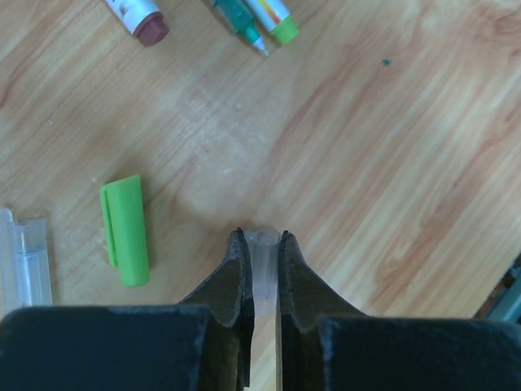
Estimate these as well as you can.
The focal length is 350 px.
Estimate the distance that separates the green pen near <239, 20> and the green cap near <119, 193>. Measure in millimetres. 78 mm
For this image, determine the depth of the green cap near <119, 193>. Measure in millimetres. 124 mm
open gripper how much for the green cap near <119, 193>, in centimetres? 1.5 cm
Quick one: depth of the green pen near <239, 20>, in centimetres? 13.3 cm
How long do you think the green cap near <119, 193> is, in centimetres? 4.0 cm
